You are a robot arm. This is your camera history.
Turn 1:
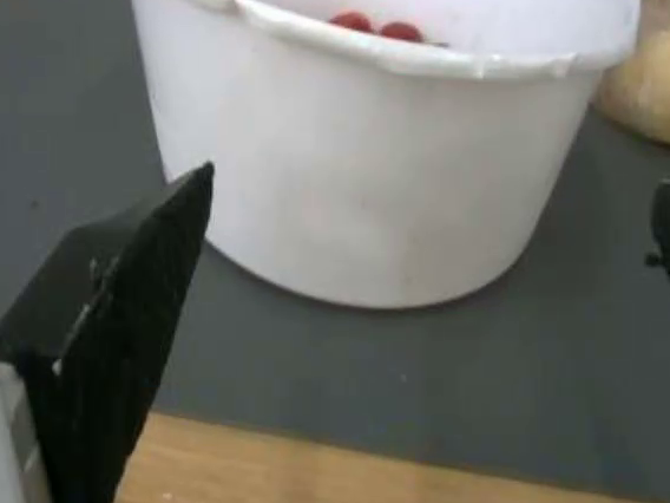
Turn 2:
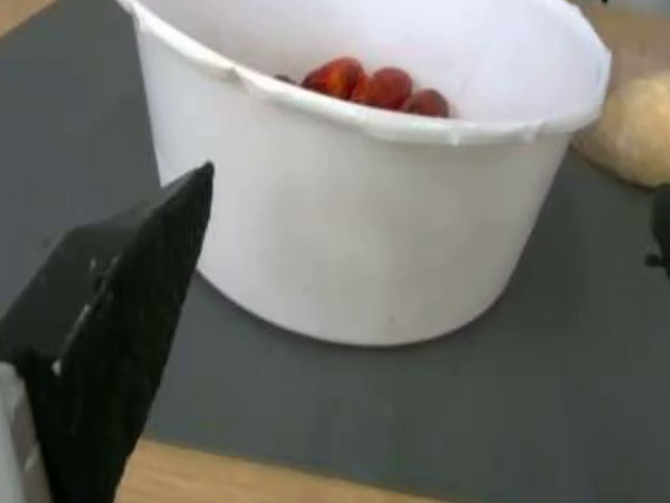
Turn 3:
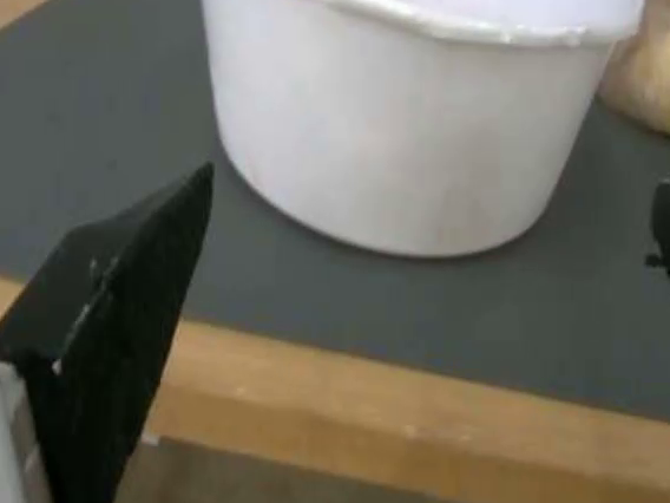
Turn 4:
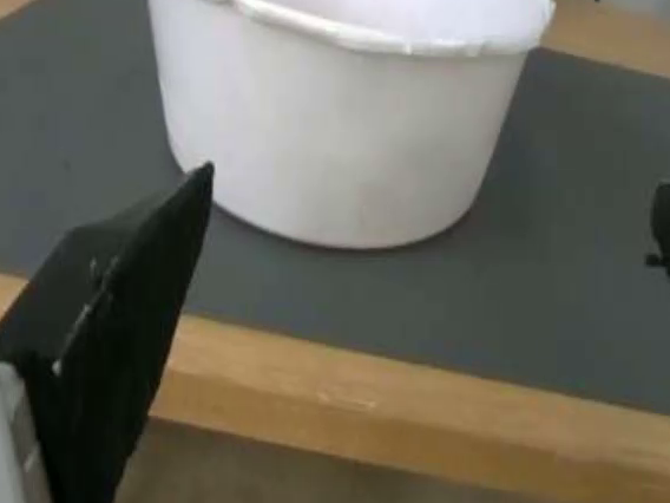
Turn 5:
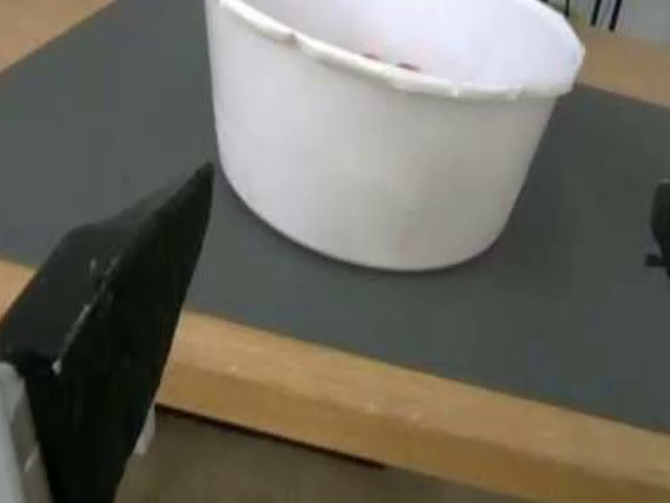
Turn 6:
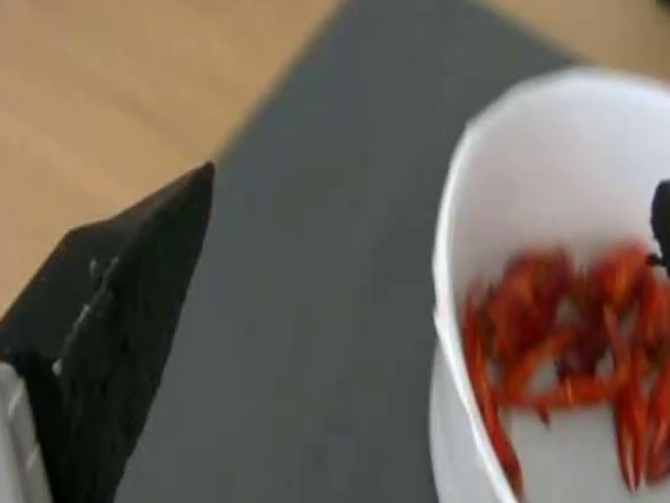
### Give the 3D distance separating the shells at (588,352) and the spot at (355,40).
10.0 inches

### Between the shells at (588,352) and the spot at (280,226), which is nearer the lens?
the shells at (588,352)

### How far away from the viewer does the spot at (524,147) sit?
11.1 inches

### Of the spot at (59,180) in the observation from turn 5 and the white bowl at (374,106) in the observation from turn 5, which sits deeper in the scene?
the spot at (59,180) in the observation from turn 5

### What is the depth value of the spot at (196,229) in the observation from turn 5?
4.9 inches

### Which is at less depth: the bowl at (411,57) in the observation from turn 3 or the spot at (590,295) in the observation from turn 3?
the bowl at (411,57) in the observation from turn 3

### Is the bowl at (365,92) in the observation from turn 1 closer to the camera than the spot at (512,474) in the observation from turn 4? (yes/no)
yes

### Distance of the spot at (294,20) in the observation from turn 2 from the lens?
14.3 inches

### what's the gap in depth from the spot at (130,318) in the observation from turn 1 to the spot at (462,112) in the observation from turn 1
3.1 inches

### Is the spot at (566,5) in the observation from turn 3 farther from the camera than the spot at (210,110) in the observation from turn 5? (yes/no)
no

